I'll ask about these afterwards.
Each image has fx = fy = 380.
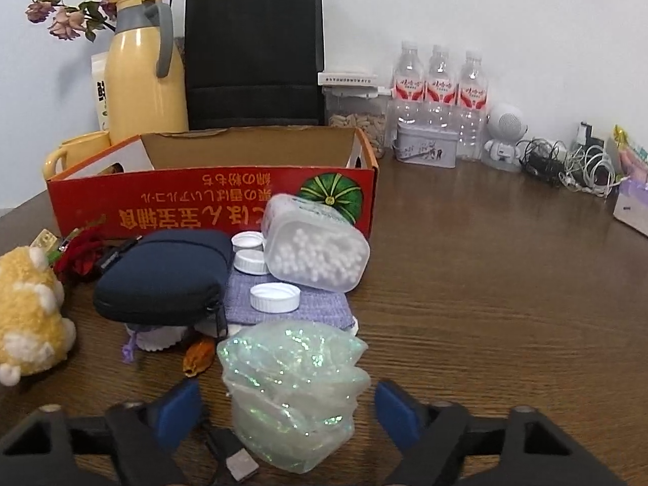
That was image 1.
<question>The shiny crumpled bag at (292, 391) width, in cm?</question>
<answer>5.6</answer>
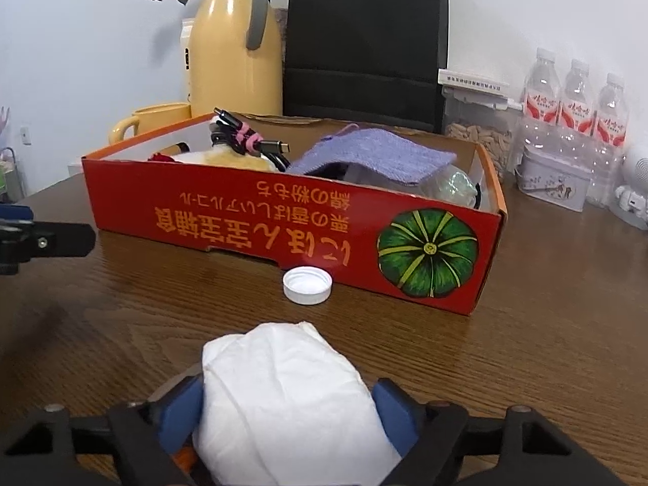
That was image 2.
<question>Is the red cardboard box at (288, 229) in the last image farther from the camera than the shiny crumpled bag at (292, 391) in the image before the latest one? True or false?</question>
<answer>true</answer>
